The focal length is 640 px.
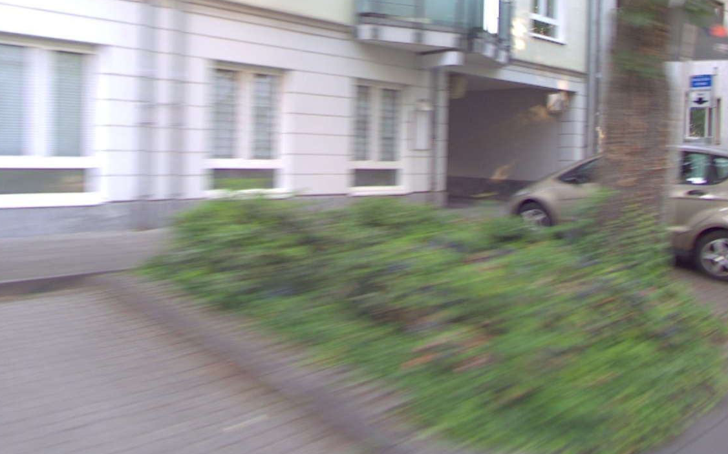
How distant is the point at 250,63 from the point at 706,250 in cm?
667

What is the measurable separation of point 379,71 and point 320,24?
1.51 m

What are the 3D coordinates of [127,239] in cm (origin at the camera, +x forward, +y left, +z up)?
(746, 278, -14)

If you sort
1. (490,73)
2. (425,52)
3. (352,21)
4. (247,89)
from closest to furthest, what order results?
(247,89), (352,21), (425,52), (490,73)

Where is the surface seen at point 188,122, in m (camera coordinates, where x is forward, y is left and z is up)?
(8.86, 2.48, 1.42)

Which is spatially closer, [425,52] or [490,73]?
[425,52]

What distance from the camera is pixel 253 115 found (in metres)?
9.87

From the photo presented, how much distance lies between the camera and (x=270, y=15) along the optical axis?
9.58 meters

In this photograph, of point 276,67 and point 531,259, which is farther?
point 276,67

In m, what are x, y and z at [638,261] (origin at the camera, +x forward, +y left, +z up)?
(8.81, -3.61, -0.42)

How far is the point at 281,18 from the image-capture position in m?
9.71

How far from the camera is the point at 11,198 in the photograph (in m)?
7.55

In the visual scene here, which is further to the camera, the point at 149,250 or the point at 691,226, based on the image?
the point at 691,226

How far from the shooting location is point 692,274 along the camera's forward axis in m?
8.15

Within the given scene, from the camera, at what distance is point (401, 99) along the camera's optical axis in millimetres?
12025

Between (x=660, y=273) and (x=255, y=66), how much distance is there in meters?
6.21

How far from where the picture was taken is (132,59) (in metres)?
8.19

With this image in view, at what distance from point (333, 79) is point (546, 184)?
376 centimetres

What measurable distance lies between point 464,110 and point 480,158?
1467 mm

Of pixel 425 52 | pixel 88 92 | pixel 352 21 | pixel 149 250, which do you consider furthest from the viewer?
pixel 425 52

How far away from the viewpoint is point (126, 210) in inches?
328

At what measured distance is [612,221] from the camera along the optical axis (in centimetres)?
489

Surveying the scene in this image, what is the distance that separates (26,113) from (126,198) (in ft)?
5.24
